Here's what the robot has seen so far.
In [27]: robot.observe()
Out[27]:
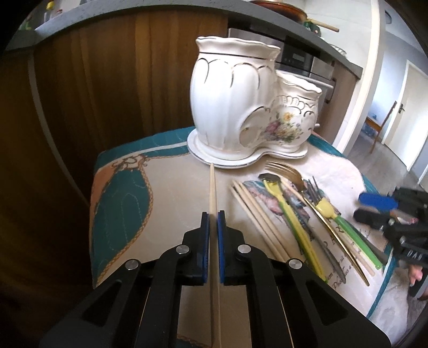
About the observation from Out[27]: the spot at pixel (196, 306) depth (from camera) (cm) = 9.7
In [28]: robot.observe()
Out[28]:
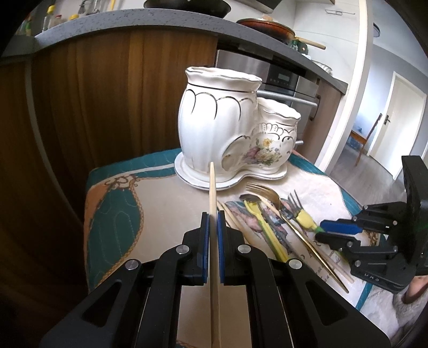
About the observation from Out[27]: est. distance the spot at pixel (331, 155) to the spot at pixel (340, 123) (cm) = 98.1
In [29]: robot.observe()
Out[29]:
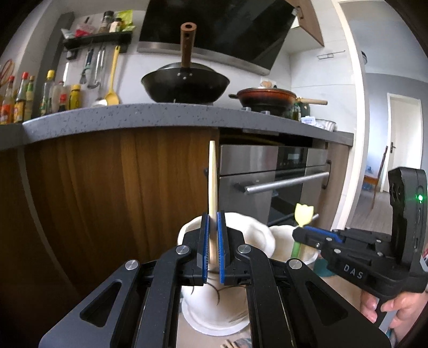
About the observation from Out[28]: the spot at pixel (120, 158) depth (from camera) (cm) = 39.0
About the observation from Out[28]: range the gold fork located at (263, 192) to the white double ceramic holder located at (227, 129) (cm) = 12.4
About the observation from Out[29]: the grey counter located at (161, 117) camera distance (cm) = 27.5
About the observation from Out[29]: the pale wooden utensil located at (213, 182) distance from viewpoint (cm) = 14.7
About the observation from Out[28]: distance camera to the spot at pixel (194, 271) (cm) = 6.9
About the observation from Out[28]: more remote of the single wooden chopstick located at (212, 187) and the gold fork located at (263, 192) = gold fork
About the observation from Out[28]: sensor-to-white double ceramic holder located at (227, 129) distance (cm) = 15.8
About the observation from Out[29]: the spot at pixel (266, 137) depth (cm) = 57.5
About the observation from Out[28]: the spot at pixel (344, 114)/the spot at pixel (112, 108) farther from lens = spot at pixel (344, 114)
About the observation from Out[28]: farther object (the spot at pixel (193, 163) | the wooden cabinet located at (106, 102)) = wooden cabinet located at (106, 102)
